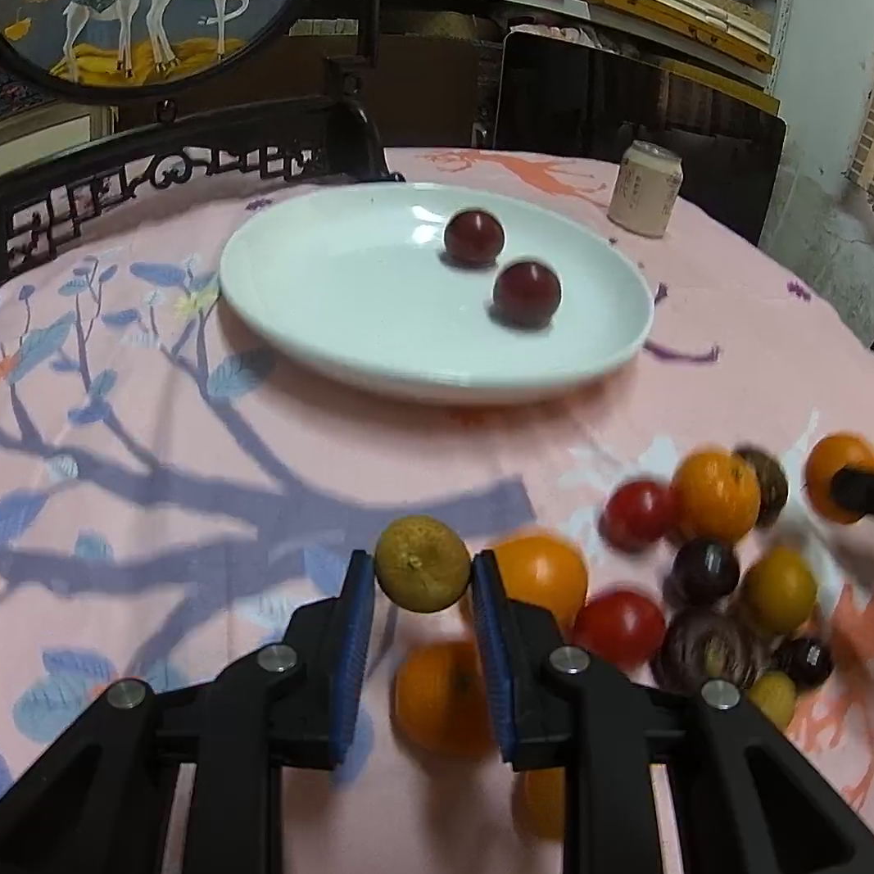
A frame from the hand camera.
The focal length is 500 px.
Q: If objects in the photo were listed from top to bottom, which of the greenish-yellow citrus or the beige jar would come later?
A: the greenish-yellow citrus
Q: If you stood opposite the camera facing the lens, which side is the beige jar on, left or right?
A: left
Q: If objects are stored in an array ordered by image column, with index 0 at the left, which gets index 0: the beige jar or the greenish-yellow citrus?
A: the greenish-yellow citrus
